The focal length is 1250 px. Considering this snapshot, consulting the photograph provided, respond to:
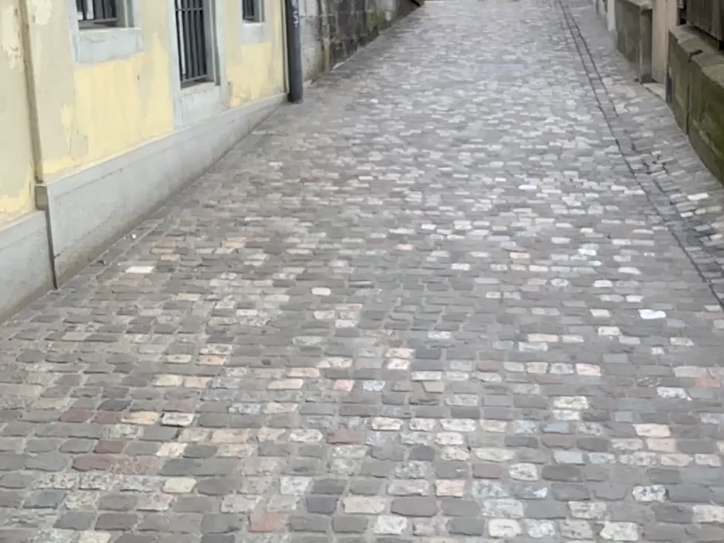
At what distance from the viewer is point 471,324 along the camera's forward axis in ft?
14.8

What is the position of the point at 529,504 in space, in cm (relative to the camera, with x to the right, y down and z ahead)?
(42, 59, 316)

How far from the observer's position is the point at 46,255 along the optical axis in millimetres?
5004

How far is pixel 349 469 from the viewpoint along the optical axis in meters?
3.38

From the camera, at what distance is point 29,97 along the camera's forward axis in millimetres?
5045

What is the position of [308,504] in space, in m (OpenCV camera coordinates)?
(-0.13, 0.58, 3.19)

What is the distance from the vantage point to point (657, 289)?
4.88 meters

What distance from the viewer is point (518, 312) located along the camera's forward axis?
4642 millimetres

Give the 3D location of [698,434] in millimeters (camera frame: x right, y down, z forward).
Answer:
(965, 471, 3539)

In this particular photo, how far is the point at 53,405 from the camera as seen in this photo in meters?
3.84

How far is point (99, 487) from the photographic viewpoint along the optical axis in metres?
3.30

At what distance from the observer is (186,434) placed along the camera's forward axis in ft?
11.9
